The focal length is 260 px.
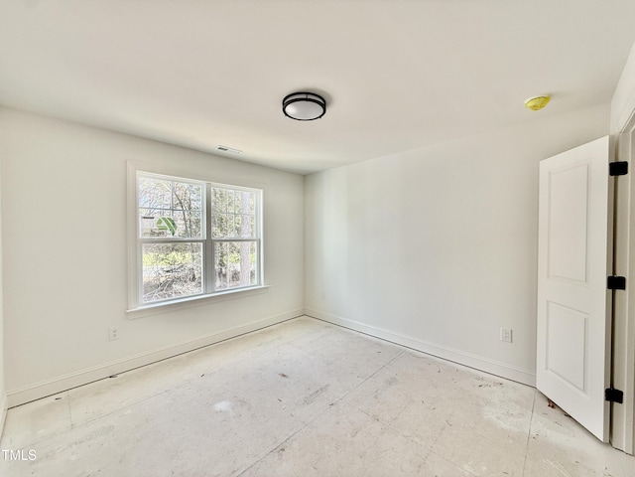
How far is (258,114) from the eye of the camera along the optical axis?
2.25m

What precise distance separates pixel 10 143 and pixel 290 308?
3.58 meters

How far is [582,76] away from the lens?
170cm

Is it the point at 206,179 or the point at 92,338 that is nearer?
the point at 92,338

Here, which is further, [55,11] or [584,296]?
[584,296]

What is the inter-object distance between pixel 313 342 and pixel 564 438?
236 cm

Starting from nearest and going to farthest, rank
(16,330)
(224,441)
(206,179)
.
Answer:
(224,441) < (16,330) < (206,179)

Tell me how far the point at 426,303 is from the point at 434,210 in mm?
1091

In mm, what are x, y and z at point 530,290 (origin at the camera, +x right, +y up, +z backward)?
(1948, -477, -2418)

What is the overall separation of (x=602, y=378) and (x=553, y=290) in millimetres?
627

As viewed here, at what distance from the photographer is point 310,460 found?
63.2 inches

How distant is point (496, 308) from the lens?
2.61 m

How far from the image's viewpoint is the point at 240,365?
2.79 metres

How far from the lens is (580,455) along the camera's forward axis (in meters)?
1.63

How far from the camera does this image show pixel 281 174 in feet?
13.8

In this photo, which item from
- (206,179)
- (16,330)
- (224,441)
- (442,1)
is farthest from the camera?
(206,179)

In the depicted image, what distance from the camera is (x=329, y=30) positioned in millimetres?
1324

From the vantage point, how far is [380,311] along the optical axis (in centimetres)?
354

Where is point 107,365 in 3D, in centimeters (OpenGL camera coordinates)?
(-204, -123, -257)

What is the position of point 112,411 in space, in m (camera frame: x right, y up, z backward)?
(-1.59, -1.34, -2.05)

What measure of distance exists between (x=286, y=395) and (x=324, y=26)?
260cm

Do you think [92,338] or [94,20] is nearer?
[94,20]

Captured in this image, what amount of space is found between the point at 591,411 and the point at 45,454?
11.6 ft
